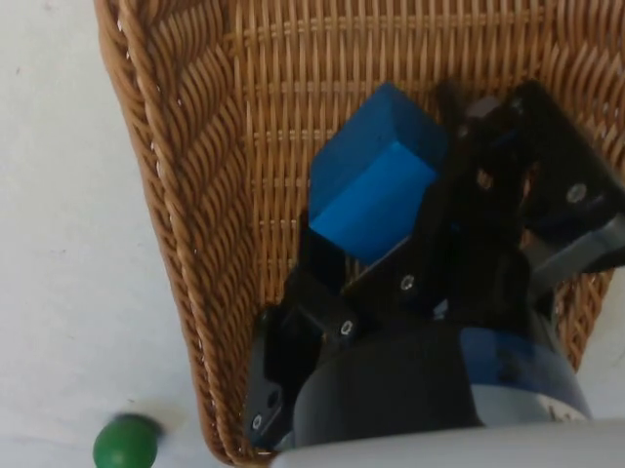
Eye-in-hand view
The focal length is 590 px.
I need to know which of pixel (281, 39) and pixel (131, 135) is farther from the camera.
Pixel (281, 39)
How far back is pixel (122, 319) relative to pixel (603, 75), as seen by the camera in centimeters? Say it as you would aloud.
Fourteen centimetres
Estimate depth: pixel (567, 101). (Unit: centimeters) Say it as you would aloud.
Twenty-five centimetres
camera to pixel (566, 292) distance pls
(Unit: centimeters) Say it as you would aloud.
Twenty-eight centimetres
